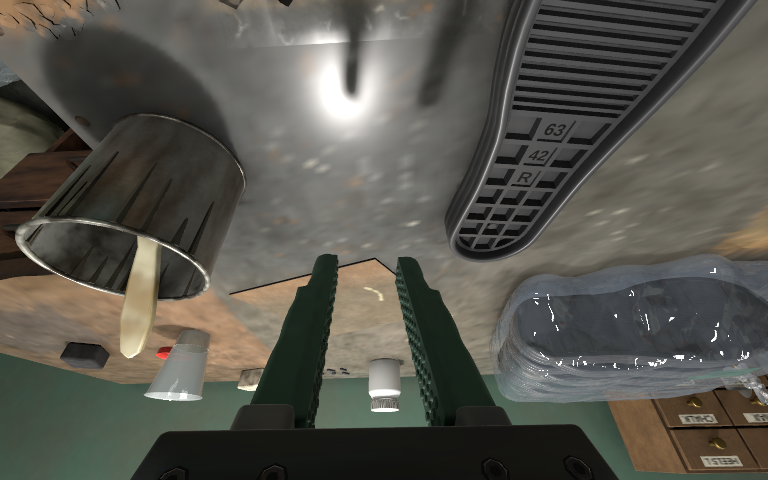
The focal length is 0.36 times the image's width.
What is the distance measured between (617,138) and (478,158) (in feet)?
0.273

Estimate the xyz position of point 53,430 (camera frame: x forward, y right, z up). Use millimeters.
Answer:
(835, -934, -538)

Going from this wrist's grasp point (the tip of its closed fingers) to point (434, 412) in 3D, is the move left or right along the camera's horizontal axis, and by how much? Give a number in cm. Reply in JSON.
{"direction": "right", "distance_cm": 2.3}

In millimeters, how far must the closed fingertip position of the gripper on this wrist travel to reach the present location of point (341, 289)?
234

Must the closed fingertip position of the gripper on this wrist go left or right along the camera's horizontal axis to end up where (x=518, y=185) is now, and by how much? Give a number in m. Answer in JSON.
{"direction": "right", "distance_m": 0.112}

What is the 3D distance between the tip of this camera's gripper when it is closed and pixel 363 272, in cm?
19.1

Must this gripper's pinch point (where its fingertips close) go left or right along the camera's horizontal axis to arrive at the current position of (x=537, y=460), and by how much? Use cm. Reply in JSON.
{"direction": "right", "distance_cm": 3.7}

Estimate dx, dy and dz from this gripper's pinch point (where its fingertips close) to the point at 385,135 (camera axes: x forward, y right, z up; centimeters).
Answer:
(4.1, 1.1, 9.0)

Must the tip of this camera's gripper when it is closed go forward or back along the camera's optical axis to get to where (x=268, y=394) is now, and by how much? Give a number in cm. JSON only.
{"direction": "back", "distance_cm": 9.4}

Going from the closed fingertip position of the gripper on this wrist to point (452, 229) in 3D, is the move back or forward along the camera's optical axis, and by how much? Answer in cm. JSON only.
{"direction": "forward", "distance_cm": 8.3}

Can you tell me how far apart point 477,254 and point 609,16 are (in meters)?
0.190

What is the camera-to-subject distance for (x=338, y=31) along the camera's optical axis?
0.156m

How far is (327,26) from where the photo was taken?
0.154 metres

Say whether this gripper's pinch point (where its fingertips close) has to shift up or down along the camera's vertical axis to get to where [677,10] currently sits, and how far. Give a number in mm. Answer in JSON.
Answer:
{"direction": "up", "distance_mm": 126}

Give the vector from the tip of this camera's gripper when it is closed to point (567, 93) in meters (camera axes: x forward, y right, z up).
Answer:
(0.003, 0.115, 0.101)

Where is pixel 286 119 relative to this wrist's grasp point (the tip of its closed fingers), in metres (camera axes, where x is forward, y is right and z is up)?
(0.030, -0.056, 0.097)

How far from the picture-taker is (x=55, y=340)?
0.548 meters

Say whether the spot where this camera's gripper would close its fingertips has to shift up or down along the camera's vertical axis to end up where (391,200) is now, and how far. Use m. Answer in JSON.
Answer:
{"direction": "up", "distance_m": 0.051}

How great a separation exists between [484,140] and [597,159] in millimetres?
76

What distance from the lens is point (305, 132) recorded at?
20.5 cm
